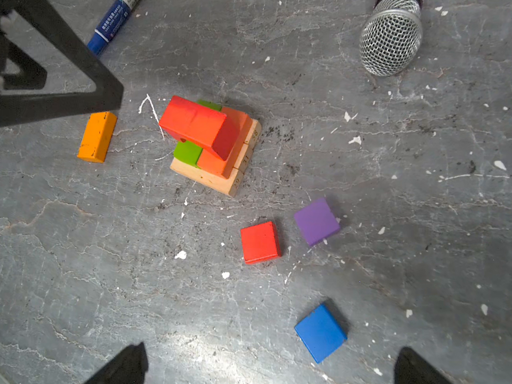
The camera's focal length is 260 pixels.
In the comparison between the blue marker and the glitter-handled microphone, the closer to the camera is the glitter-handled microphone.
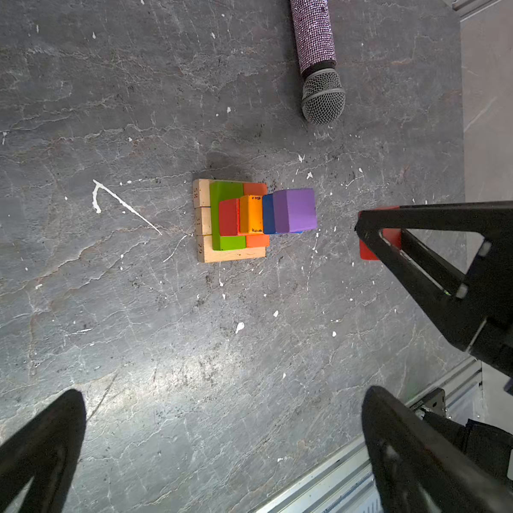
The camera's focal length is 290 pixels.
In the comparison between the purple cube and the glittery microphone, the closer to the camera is the purple cube.
